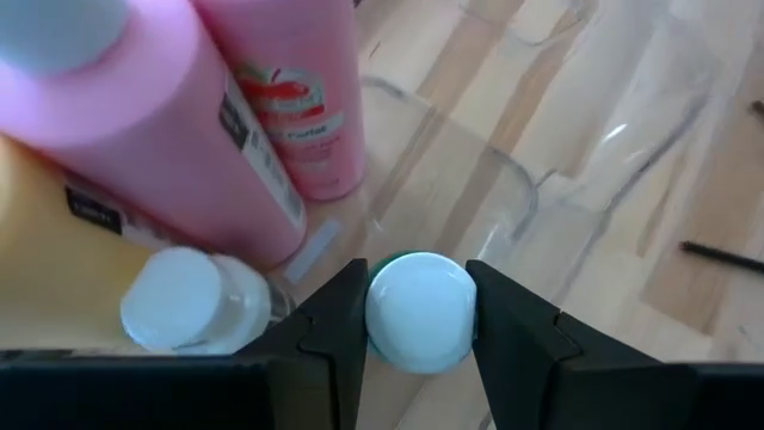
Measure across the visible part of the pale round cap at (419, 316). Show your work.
Physical span ≈ 2.7 cm
Edges: (417, 372), (423, 252)
Span in the image = √((423 − 417)² + (372 − 252)²) = 120 px
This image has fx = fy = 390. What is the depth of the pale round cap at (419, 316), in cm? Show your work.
Depth = focal length × physical span ÷ span in the image = 390 × 2.7 ÷ 120 = 8.8 cm
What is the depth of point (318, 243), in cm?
21.6
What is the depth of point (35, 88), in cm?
7.9
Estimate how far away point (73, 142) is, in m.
0.081
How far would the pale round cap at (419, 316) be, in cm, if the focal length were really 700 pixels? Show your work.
Depth = focal length × physical span ÷ span in the image = 700 × 2.7 ÷ 120 = 15.8 cm
